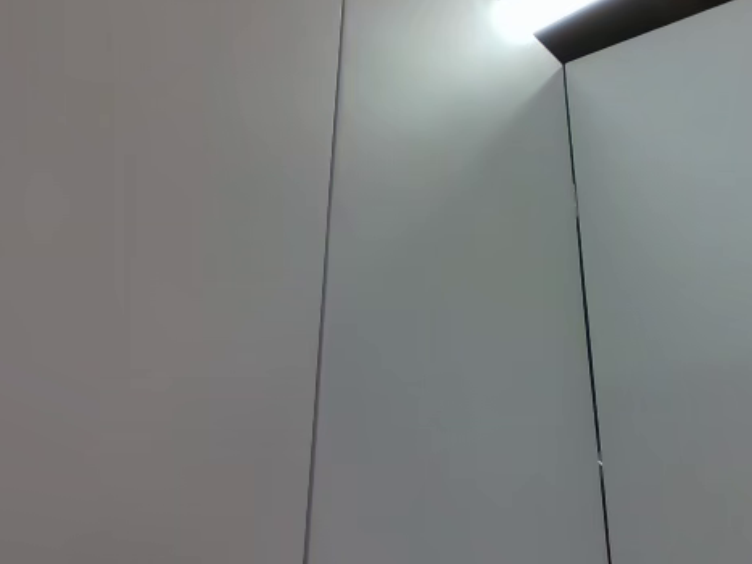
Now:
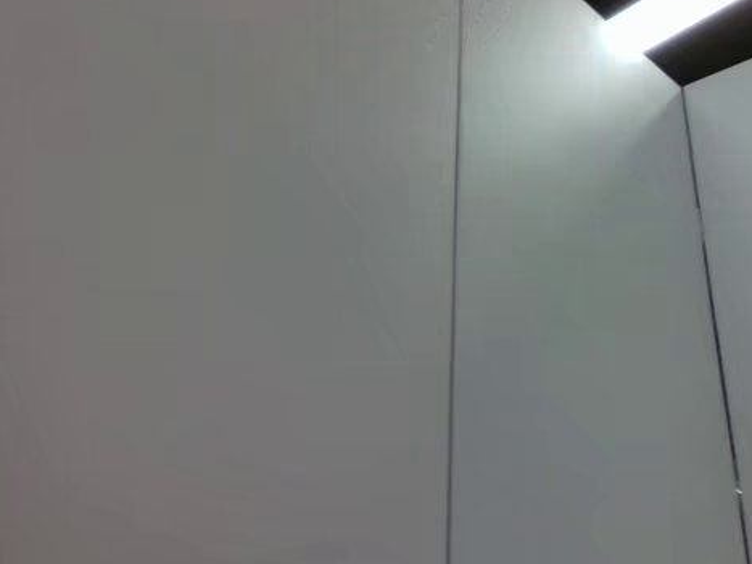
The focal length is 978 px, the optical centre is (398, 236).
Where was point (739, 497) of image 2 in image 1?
[600, 467]
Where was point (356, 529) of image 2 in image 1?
[216, 501]
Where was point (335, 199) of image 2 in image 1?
[206, 159]
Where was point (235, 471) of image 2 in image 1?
[86, 441]
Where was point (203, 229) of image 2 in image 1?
[59, 185]
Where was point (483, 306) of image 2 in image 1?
[358, 276]
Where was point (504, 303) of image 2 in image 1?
[380, 274]
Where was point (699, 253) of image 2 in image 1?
[574, 230]
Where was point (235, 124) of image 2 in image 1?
[99, 76]
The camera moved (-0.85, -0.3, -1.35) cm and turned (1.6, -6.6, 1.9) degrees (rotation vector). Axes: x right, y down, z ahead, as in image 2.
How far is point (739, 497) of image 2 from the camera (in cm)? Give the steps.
In image 1: (600, 467)
Lens distortion: small
Corrected for the turn = (600, 467) rotated by (-1.6, 6.6, -1.9) degrees = (731, 495)
Parallax in x = 731 - 739 = -8 px, too small to triangulate
Estimated depth ≈ 91.3 cm
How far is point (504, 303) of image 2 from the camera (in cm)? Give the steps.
In image 1: (380, 274)
Lens distortion: small
Corrected for the turn = (380, 274) rotated by (-1.6, 6.6, -1.9) degrees = (495, 300)
Parallax in x = 495 - 504 = -9 px, too small to triangulate
Estimated depth ≈ 73.0 cm
